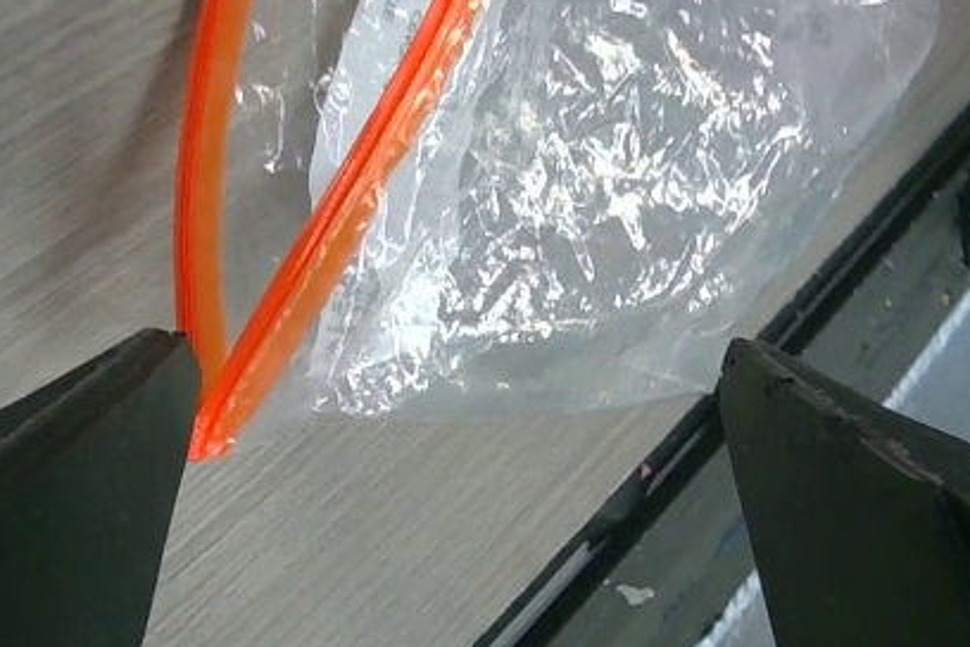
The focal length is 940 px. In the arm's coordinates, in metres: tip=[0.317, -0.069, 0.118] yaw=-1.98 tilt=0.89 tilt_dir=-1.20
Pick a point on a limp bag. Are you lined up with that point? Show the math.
Limp bag: at (559, 27)
Where the gripper would land if lowered straight down: (296, 279)
Offset right in the image ≈ 0.127 m
Offset up in the image ≈ 0.039 m
Image right, in the arm's axes = (cos(yaw), sin(yaw)) = (cos(-1.98), sin(-1.98)) = (-0.398, -0.917)
Image up, in the arm's axes = (-sin(yaw), cos(yaw)) = (0.917, -0.398)
Move = offset right × image right + offset up × image up = 0.127 × (-0.398, -0.917) + 0.039 × (0.917, -0.398) = (-0.015, -0.132) m
Target = tip + move = (0.317, -0.069) + (-0.015, -0.132) = (0.302, -0.201) m
Length of the move = √((-0.015)² + (-0.132)²) = 0.133 m
Lined up (within 0.02 m)? 0.133 ≥ 0.02, so no
